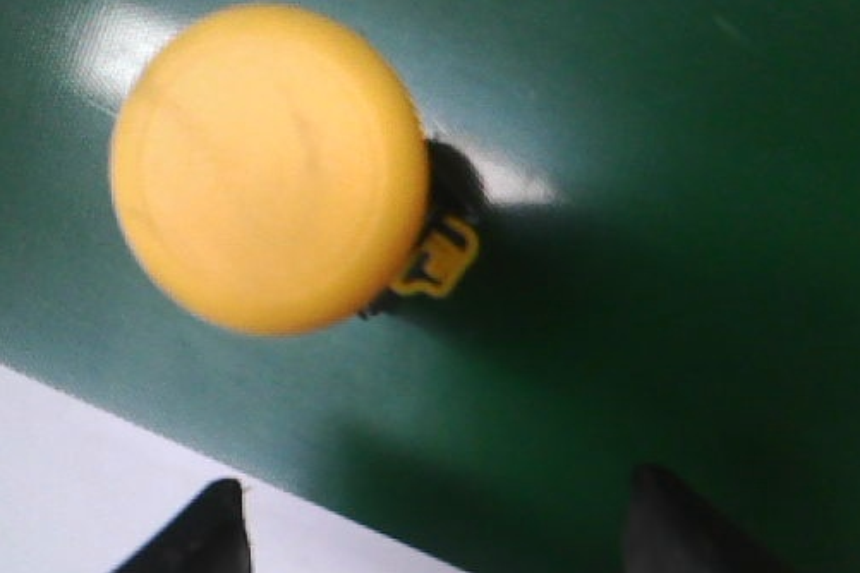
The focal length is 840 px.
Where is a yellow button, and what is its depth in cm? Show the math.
Pixel: (272, 174)
Opposite edges: (156, 57), (386, 287)
Apparent size = √((386 − 156)² + (287 − 57)²) = 325 px
Real size ≈ 3.5 cm
Distance from the camera = focal length × real size / apparent size = 840 × 3.5 / 325 = 9.0 cm
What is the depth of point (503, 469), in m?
0.175
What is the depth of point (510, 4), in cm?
16.8
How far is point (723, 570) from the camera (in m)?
0.086
